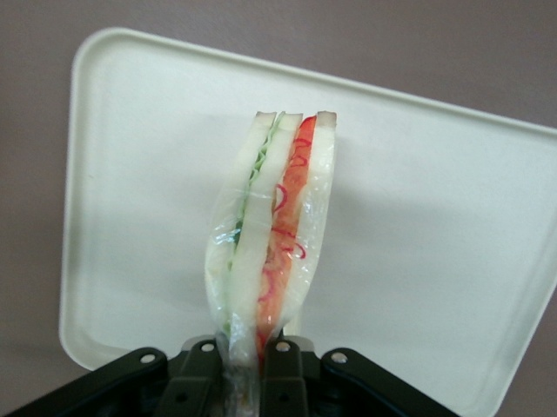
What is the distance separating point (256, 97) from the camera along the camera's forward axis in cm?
23.8

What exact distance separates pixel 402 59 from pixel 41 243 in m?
0.306

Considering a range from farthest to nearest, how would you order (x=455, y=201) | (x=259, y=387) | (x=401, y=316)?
1. (x=401, y=316)
2. (x=455, y=201)
3. (x=259, y=387)

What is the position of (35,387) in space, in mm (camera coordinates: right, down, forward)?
(-219, 156, 300)

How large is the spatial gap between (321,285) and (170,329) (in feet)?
0.439

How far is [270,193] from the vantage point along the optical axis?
0.140 meters

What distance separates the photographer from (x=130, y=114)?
0.240 m

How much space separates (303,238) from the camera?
0.134m

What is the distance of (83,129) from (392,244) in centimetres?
24.7

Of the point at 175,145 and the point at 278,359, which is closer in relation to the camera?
the point at 278,359

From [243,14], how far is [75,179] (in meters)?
0.169

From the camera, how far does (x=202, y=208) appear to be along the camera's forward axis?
258mm

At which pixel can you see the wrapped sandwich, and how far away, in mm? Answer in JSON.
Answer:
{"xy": [274, 229], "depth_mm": 133}

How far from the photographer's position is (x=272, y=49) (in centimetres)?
23.1

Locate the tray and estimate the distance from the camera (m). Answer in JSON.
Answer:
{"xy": [418, 226], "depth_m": 0.264}

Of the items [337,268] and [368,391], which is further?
[337,268]

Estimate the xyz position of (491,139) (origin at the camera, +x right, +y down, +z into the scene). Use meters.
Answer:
(0.155, -0.054, 0.248)

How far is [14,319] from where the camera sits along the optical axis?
11.12 inches

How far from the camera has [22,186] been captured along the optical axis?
0.254m
